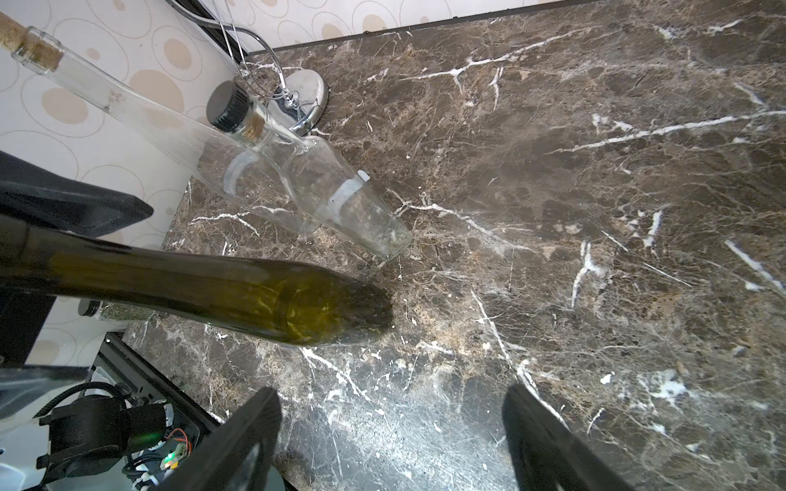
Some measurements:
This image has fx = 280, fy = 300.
- If I want the fingers aimed exactly at the bottle at x=328, y=190, how do I shift them without going forward? (in centimetres)
= 5.6 to the left and 2.1 up
- If I want the fingers aimed exactly at the black cap at x=227, y=104, how do I shift them without going forward? (in centimetres)
= 9.9 to the left and 8.4 up
- Estimate the camera's range to the bottle at x=328, y=190. (in centimetres)
= 23.5
- How far forward along the approach axis does the black cap at x=227, y=104 sit relative to the gripper's fingertips? (in centimetres)
= 11.7
